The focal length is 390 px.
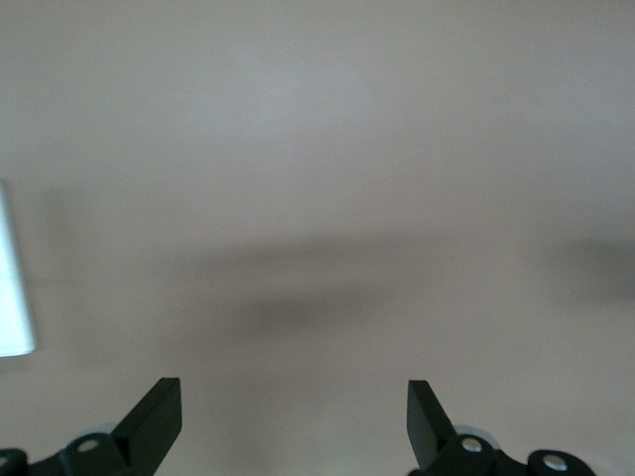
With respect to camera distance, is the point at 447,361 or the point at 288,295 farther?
the point at 447,361

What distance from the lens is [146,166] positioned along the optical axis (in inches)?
19.37

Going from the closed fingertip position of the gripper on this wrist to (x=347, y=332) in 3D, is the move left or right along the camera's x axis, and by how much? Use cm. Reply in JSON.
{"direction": "right", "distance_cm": 5.0}

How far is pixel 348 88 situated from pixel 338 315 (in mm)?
312

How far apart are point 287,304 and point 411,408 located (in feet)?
1.357

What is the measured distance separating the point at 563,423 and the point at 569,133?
47.4 centimetres

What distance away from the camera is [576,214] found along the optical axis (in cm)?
55.5

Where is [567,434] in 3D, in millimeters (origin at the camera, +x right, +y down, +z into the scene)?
(417, 326, 645)

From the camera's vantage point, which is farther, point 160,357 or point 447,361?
point 447,361

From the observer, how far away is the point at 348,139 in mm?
505

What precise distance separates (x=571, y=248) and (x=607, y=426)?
1.099ft

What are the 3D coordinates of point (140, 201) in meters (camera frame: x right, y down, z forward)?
(-0.236, -0.053, 0.502)

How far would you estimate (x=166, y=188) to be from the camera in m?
0.500

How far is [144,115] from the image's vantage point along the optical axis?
47.8 centimetres

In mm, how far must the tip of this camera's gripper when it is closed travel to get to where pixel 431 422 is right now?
65

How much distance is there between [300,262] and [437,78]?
30.3 cm

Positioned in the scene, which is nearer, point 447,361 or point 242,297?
point 242,297

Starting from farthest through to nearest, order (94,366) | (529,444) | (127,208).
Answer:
(529,444), (94,366), (127,208)

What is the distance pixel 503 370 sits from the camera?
1.984ft

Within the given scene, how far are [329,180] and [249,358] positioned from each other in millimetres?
283

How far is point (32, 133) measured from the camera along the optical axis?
1.550ft

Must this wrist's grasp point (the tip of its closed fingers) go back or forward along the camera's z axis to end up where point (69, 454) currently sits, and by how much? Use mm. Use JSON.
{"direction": "back", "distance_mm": 65}

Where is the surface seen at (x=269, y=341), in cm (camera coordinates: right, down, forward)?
(-7.5, 14.5, 56.2)

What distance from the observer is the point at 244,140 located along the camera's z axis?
0.495 meters

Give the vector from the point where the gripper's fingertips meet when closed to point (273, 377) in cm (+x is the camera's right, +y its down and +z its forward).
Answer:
(-6.1, 14.0, 41.1)

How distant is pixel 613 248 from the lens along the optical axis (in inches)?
22.53

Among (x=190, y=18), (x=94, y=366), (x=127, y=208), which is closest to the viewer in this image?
(x=190, y=18)
